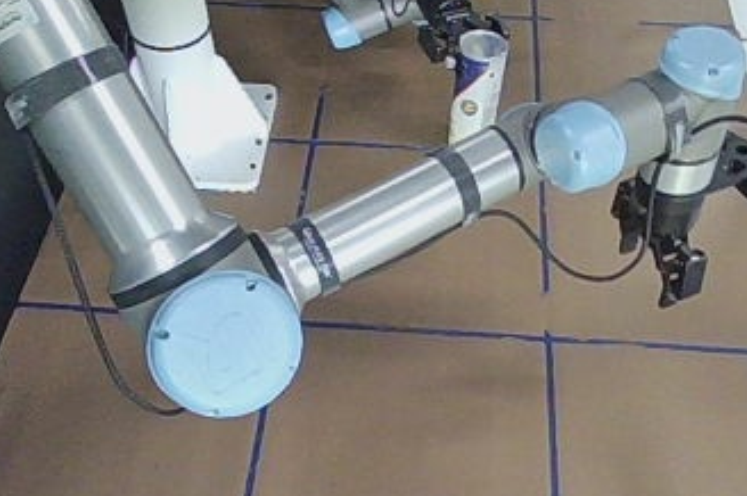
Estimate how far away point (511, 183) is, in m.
0.849
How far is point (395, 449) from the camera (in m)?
1.129
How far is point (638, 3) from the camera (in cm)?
172.1
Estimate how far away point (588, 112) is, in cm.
73.7
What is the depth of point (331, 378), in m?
1.193
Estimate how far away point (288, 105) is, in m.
1.531
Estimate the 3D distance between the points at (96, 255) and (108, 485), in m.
0.406
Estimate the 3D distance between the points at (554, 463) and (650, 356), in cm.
23.6
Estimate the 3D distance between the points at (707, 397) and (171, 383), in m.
0.828
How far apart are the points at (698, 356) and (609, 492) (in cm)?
26.9
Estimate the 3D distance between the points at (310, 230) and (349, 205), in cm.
4.7
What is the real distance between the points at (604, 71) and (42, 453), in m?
1.196
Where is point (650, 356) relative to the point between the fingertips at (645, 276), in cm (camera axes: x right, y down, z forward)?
7.0, 9.6, 20.8
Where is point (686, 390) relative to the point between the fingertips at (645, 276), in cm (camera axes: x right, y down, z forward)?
11.1, 14.5, 17.5
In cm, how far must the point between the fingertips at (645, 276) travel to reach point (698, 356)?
26.7
